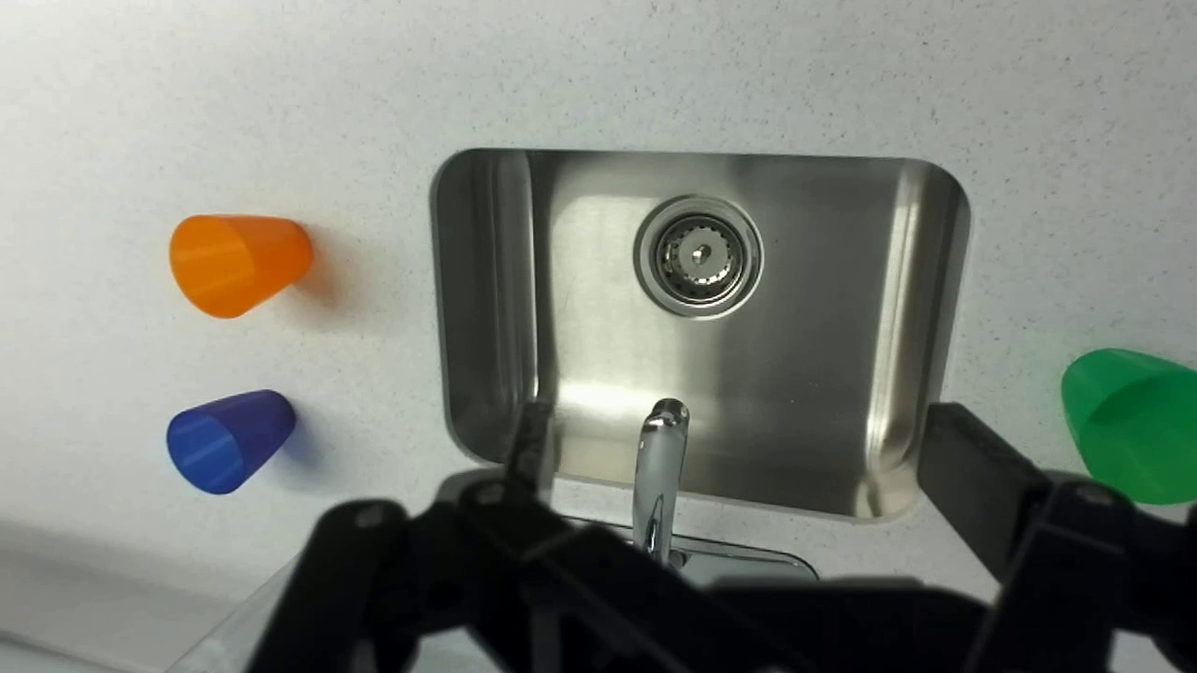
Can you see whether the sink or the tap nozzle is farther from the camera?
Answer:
the sink
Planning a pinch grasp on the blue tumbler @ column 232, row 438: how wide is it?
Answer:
6.9 centimeters
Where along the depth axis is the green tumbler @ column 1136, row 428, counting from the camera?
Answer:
40.0 centimeters
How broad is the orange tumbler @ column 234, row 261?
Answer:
7.3 centimeters
